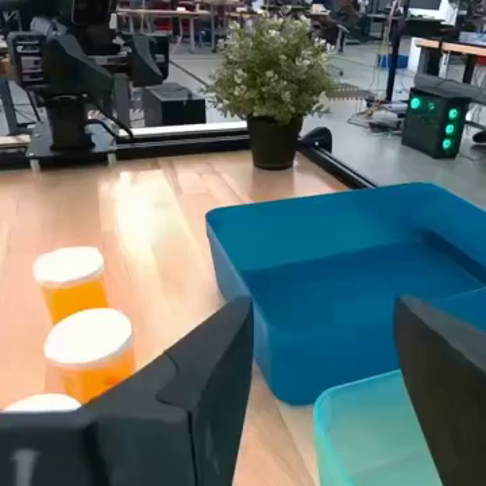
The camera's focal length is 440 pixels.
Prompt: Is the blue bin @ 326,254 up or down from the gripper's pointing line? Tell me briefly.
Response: Go down.

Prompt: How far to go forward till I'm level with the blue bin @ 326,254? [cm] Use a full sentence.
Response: Ignoring sideways offset, the blue bin @ 326,254 is ahead of the fingertips along the tool axis by 32.1 centimetres.

